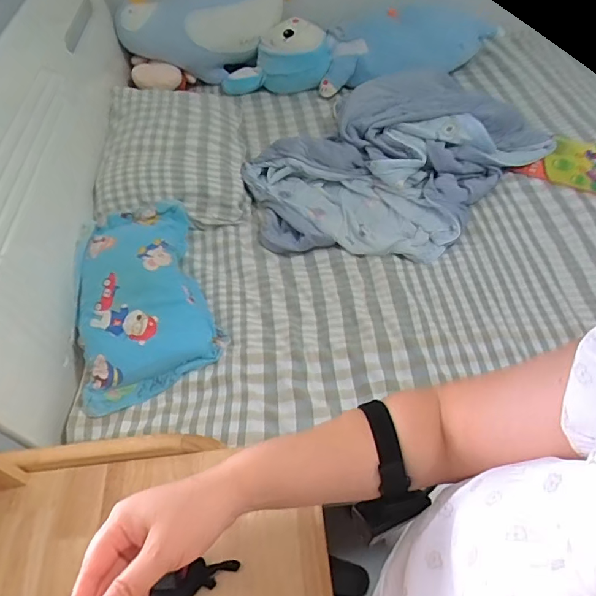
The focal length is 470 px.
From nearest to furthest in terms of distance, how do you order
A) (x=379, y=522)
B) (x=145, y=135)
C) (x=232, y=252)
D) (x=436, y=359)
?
(x=379, y=522), (x=436, y=359), (x=232, y=252), (x=145, y=135)

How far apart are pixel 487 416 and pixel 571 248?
928 mm

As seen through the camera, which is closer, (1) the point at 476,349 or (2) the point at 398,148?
(1) the point at 476,349

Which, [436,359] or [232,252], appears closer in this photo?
[436,359]

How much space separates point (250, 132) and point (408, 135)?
0.53m

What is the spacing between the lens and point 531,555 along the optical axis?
241mm

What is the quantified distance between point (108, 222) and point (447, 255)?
846 mm

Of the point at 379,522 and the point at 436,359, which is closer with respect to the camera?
the point at 379,522

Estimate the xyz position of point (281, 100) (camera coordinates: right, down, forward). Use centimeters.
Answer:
(-5.9, -71.5, 168.3)

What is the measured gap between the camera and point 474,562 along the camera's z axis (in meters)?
0.29

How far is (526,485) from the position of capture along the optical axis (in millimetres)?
284

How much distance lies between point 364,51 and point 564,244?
1036 mm

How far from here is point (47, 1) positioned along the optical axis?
127.3 centimetres

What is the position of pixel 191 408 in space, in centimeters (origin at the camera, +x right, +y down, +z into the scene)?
(-20.6, 21.3, 89.7)

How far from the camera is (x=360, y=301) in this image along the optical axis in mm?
1034

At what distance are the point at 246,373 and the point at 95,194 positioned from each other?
0.68 meters

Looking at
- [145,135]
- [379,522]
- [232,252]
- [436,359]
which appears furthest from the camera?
[145,135]

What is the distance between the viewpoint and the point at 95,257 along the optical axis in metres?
1.04

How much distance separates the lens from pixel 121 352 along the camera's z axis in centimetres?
90.8

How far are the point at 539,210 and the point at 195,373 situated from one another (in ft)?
3.08

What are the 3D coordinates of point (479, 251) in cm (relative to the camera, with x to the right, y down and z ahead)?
(44.1, -11.3, 113.1)

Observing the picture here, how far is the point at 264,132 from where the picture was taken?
1.51m

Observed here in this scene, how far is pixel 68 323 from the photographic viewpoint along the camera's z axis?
998 millimetres
